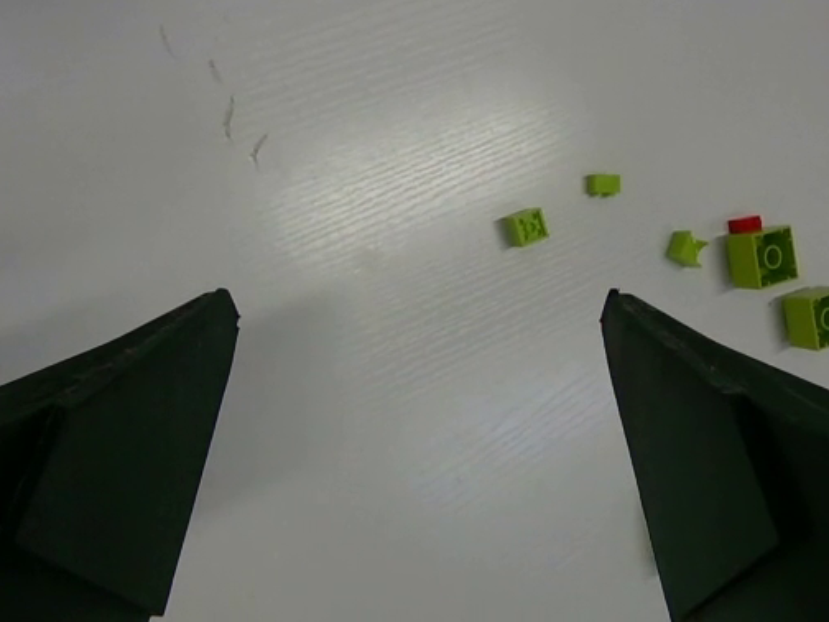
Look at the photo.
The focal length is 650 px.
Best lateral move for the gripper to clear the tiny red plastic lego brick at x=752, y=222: left.
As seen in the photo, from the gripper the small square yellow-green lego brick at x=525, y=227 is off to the right.
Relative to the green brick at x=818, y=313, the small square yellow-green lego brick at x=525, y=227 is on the left in the image.
